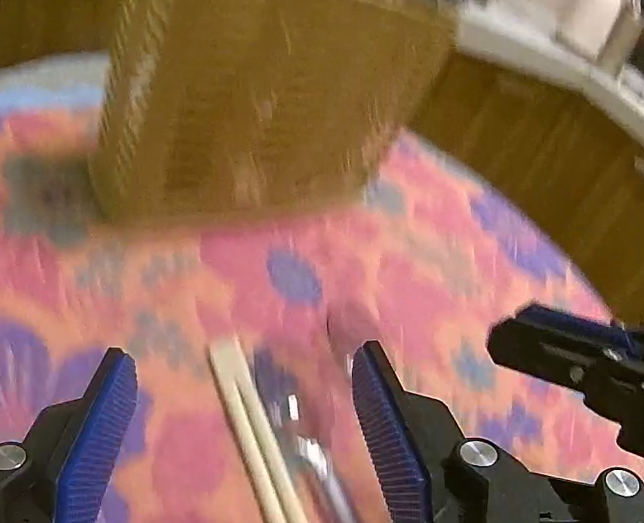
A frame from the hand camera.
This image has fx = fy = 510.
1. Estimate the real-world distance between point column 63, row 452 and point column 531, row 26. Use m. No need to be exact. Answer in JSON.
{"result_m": 1.35}
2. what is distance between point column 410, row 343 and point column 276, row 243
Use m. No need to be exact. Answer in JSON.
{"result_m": 0.10}
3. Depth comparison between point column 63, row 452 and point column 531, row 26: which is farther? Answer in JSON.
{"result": "point column 531, row 26"}
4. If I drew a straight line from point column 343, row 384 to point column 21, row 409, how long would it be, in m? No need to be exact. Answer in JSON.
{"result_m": 0.15}
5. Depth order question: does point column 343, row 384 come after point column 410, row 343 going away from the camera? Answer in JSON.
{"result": false}
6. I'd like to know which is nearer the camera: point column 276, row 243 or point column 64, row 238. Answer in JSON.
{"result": "point column 64, row 238"}
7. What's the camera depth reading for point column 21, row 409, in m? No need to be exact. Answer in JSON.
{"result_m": 0.16}
